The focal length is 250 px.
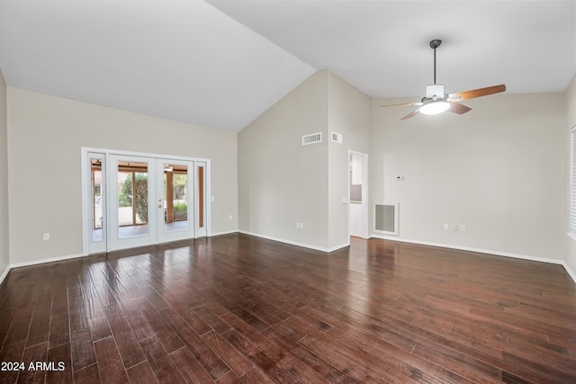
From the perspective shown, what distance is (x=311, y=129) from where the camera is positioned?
17.0 ft

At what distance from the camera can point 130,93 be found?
4.66 metres

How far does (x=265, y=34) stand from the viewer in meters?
3.74

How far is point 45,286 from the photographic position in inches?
129

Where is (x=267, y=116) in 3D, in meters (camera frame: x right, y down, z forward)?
(-0.51, -1.92, 6.23)

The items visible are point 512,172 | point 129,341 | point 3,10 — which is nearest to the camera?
point 129,341

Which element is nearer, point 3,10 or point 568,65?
point 3,10

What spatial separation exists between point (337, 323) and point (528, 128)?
495 centimetres

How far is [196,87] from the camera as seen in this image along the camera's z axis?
4.89m

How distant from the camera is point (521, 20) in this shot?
252 cm

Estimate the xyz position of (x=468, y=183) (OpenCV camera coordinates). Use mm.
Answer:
(3656, -182, 4969)

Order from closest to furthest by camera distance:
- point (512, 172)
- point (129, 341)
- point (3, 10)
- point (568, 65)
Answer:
point (129, 341), point (3, 10), point (568, 65), point (512, 172)

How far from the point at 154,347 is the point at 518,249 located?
591 centimetres

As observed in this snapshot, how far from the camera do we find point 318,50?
4016 mm

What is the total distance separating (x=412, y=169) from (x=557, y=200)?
236 cm

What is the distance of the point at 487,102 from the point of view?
471cm

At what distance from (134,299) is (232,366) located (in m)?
1.77

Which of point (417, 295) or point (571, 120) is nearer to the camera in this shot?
point (417, 295)

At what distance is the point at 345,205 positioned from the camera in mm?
5414

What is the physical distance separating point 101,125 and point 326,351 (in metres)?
5.59

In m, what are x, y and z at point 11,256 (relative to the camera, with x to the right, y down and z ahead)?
(-4.49, 1.05, 3.98)

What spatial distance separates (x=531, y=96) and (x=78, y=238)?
28.4 ft

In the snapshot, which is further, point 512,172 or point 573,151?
point 512,172
